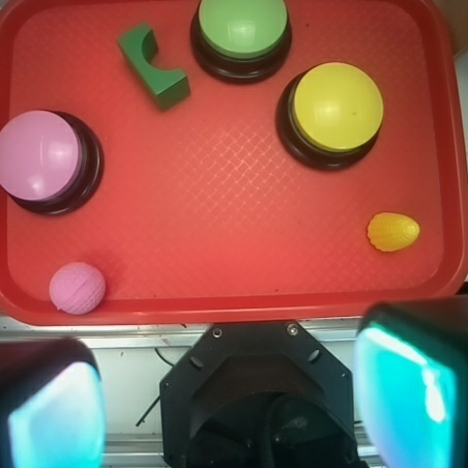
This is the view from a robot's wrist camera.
As the crow flies, the small pink dimpled ball @ (78, 288) to the green button @ (242, 24) is 261 millimetres.
Of the small pink dimpled ball @ (78, 288) and the red tray @ (227, 189), the one in front from the camera's view is the small pink dimpled ball.
The depth of the yellow button @ (335, 109) is 282 millimetres.
